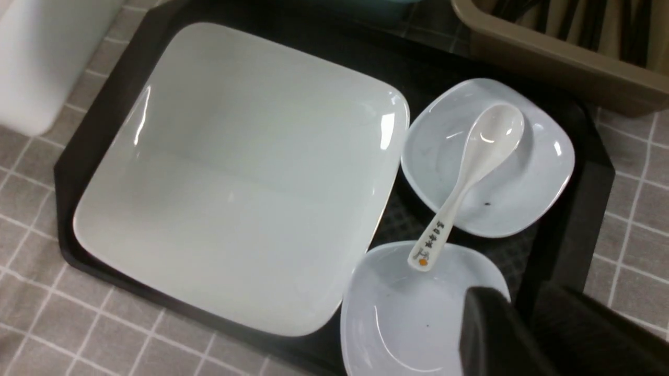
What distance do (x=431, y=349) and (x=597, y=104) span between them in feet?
0.875

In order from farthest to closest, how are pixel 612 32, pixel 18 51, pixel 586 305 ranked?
pixel 612 32
pixel 18 51
pixel 586 305

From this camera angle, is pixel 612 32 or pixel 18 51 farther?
pixel 612 32

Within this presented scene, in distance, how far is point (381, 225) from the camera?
0.408 metres

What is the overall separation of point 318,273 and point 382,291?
55 mm

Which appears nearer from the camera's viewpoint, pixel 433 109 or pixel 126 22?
pixel 433 109

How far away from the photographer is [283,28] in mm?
462

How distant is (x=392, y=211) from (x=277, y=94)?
0.499ft

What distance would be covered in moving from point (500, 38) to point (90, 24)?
0.366 m

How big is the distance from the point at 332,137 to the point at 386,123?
50mm

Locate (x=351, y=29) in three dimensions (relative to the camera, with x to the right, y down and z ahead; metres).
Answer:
(0.007, -0.160, 0.454)

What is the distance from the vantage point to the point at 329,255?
397mm

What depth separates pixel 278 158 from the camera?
423 millimetres

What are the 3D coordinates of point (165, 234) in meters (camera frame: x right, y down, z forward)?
(-0.150, 0.032, 0.401)

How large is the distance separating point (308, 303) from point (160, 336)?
0.125 meters

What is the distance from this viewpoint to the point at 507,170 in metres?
0.412

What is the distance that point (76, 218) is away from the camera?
39.4cm

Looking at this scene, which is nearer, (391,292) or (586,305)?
(586,305)

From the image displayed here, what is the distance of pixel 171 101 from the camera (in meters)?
0.437

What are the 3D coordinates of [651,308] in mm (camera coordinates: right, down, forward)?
(251, 92, 388)

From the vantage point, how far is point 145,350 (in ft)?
1.269

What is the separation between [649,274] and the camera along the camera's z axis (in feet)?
1.300

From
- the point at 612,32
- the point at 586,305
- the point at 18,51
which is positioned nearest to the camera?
the point at 586,305
